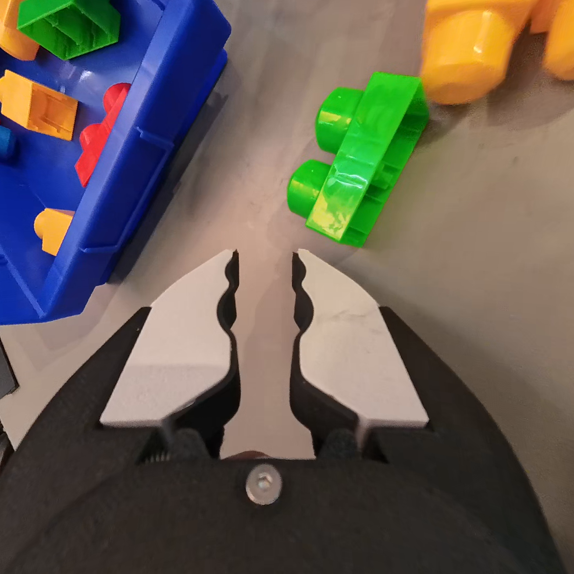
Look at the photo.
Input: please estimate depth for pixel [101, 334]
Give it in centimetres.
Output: 23.9 centimetres
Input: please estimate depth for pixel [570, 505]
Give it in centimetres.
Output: 13.2 centimetres
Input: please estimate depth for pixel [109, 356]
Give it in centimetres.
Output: 7.4 centimetres
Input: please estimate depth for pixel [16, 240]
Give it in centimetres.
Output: 20.6 centimetres
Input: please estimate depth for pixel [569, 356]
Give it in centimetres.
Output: 12.6 centimetres
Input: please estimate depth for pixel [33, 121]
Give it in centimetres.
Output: 19.7 centimetres
